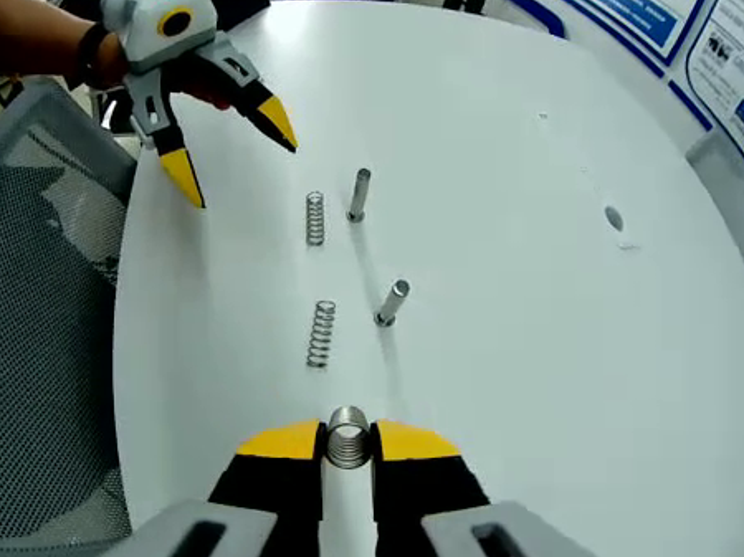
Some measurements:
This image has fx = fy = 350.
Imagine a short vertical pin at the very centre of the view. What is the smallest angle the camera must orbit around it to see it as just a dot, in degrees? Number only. 29
